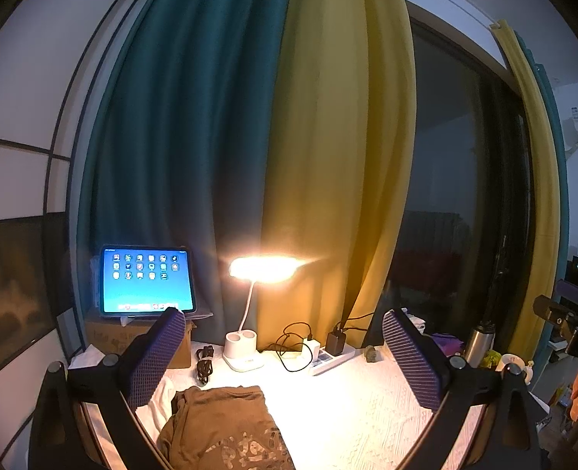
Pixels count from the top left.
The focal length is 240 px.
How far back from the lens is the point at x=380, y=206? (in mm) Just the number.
577
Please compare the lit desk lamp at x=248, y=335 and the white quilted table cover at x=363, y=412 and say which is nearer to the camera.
white quilted table cover
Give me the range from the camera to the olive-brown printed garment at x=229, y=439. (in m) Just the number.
0.28
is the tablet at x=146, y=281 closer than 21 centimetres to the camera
Nope.
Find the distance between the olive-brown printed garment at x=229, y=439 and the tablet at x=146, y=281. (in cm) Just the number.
39
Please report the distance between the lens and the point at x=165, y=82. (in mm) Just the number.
467
